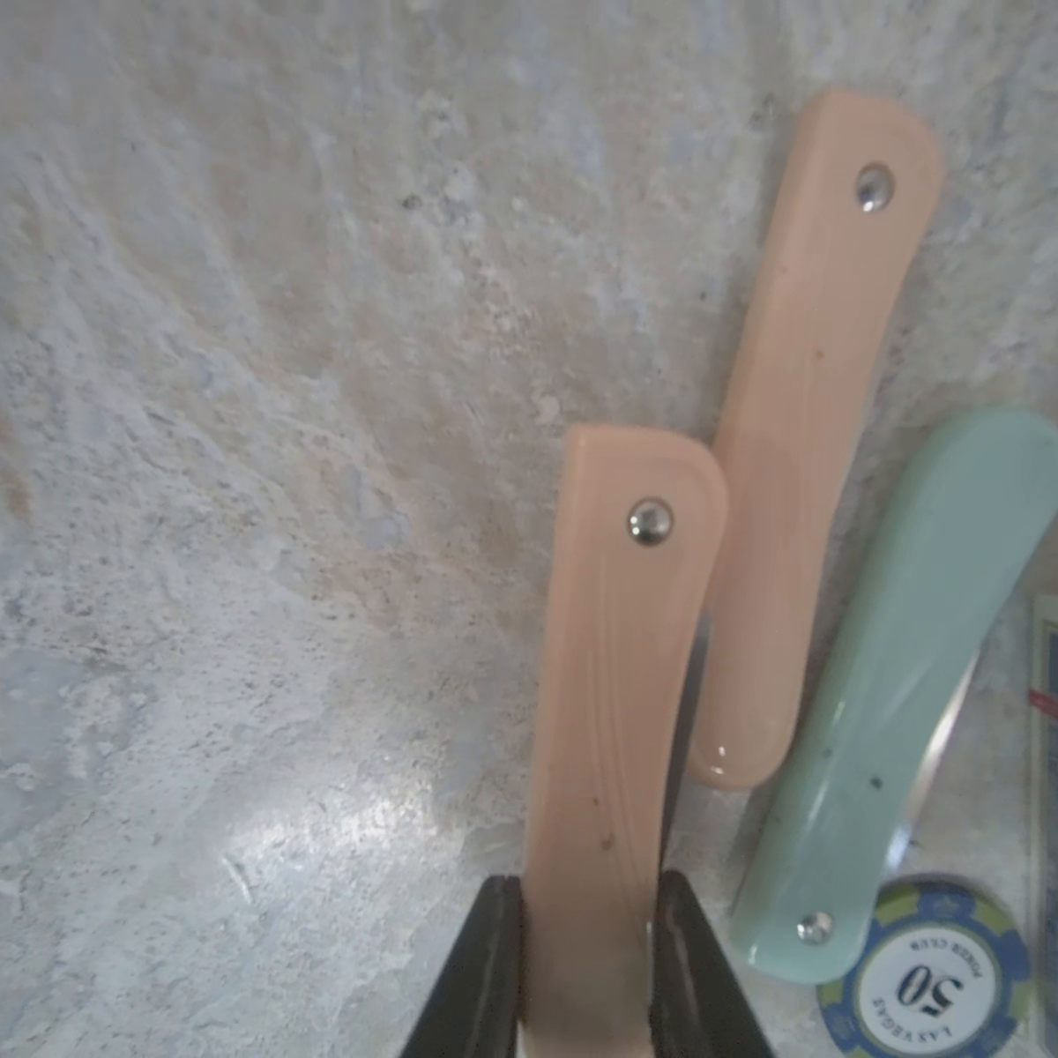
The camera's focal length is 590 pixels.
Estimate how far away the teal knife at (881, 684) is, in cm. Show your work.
Physical size ≈ 2.3 cm
Opposite edges: (827, 661), (954, 716)
Apparent size = √((954 − 827)² + (716 − 661)²) = 138 px
Distance from the camera = focal length × physical size ÷ apparent size = 590 × 2.3 ÷ 138 = 9.8 cm
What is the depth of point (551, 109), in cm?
9.3
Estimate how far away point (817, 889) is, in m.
0.105
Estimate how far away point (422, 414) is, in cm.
9.9
